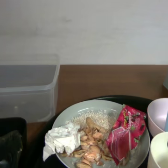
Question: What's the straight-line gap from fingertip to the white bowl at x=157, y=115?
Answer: 27.5 cm.

